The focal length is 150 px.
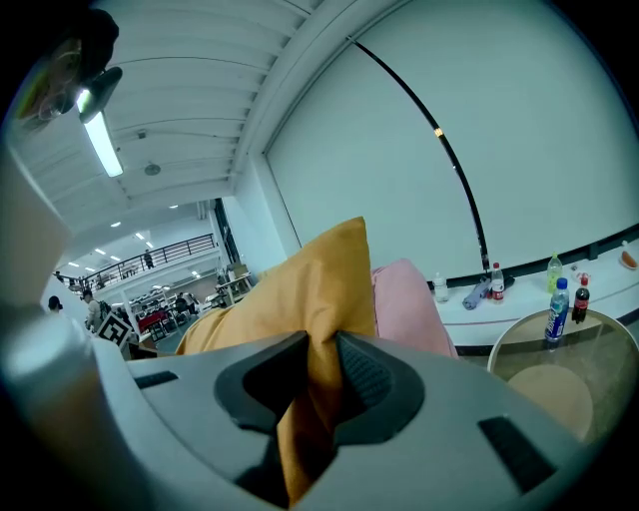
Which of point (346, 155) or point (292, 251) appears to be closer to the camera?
point (346, 155)

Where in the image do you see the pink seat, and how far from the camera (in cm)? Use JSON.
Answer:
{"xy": [410, 300], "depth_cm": 30.4}

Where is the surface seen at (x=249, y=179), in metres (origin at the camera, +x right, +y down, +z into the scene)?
(-1.068, -1.171, 1.977)

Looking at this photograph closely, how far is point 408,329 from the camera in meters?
0.272

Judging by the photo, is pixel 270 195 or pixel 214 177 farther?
pixel 214 177

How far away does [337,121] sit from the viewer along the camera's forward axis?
3.301ft

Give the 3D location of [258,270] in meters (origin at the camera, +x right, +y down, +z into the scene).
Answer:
(-1.230, 0.267, 2.827)

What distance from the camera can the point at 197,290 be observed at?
504.3 cm

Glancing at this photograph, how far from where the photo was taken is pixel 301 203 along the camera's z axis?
167.1cm

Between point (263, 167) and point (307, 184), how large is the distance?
88.0cm

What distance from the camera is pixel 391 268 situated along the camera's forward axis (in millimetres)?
397

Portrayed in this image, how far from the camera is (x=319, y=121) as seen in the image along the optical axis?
1.126 meters

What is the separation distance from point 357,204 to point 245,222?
2.221m

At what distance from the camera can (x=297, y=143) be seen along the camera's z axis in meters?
1.406

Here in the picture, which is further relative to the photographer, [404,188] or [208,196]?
[208,196]

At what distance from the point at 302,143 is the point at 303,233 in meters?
1.018

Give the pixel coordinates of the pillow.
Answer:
[310,398]

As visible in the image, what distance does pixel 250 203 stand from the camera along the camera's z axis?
85.87 inches

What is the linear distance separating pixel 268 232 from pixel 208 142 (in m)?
1.566
